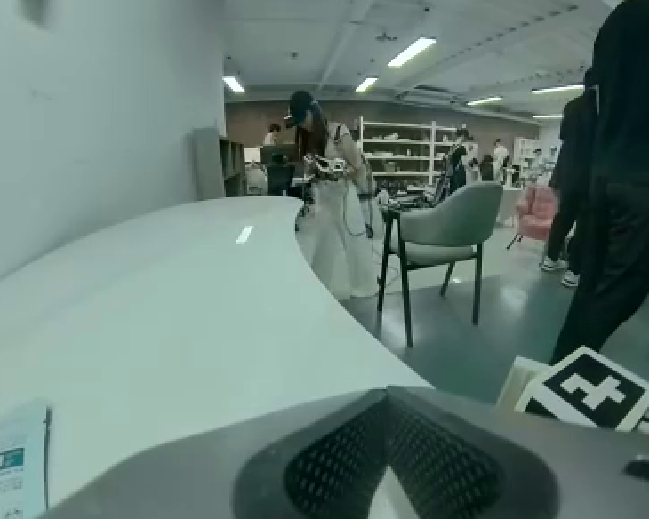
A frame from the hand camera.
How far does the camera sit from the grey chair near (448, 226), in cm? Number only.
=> 95
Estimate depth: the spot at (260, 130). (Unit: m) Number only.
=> 5.14
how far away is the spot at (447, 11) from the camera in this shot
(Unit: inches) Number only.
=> 84
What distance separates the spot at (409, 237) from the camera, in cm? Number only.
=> 105
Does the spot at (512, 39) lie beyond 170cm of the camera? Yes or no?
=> yes
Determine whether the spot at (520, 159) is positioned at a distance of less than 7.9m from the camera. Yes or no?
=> yes
